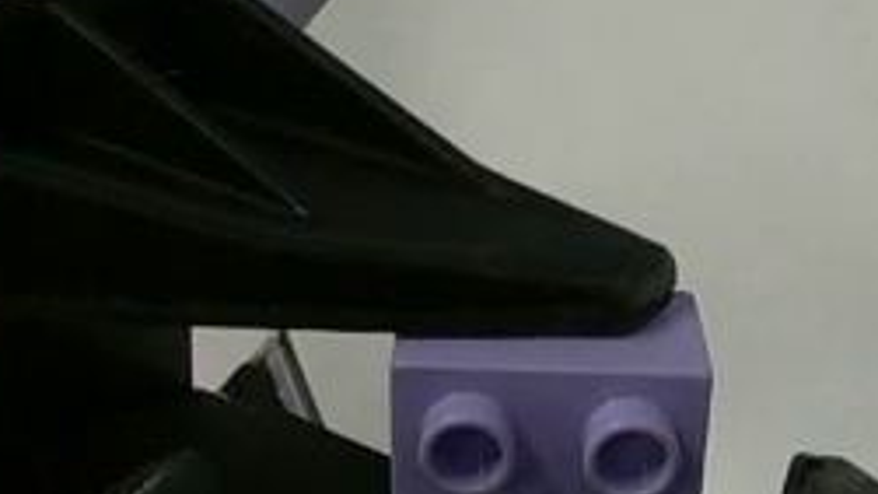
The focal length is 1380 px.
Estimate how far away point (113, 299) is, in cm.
13.6
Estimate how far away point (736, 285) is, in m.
0.485
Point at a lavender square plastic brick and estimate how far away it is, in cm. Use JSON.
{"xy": [554, 478], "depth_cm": 13.9}
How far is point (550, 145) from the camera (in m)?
0.569
